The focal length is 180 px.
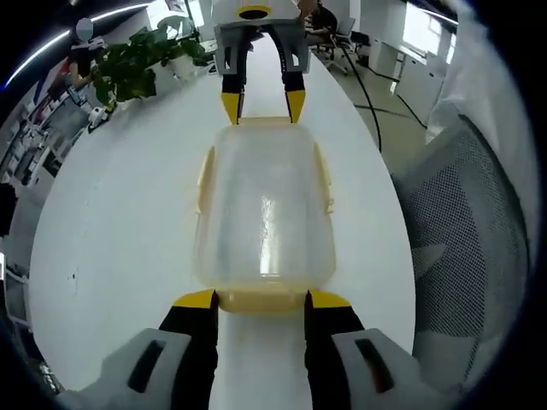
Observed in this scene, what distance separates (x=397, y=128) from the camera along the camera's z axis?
4.880ft

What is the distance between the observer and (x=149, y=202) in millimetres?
247

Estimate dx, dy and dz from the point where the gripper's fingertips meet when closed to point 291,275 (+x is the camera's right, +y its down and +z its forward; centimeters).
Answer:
(2.4, 1.7, 4.3)

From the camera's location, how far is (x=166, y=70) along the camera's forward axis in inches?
13.93

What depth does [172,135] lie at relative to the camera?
12.75 inches

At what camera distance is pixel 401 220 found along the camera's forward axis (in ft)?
0.668

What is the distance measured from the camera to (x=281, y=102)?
343 millimetres

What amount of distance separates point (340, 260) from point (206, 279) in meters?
0.148

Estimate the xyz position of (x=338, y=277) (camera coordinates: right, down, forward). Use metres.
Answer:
(0.076, 0.078, 0.181)

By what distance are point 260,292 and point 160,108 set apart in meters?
0.554

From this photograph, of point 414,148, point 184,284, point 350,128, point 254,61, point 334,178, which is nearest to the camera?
point 184,284

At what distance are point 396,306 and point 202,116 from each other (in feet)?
1.558

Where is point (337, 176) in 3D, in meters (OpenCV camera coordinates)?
(0.095, -0.043, 0.243)

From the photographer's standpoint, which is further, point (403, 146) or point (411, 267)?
point (403, 146)

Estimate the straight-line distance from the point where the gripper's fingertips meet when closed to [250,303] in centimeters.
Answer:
2.3

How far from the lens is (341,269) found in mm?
184

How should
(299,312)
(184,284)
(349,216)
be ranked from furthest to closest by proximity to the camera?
(349,216) > (184,284) > (299,312)

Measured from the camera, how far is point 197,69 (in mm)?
530

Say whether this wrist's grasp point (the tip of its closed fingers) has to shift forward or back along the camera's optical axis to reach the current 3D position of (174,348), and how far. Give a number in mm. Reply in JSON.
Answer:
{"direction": "back", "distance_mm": 79}

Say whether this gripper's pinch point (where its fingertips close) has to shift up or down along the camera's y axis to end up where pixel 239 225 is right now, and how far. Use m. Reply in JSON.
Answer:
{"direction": "up", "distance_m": 0.030}

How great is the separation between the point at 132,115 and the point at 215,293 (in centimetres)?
66.7

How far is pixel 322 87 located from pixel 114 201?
1.779ft

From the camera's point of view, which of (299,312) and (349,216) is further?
(349,216)

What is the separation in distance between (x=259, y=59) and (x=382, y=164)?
601mm

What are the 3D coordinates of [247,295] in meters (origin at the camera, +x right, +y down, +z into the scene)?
(-0.015, 0.059, 0.111)

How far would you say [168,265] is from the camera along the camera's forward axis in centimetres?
19.9

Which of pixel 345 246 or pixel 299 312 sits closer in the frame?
pixel 299 312
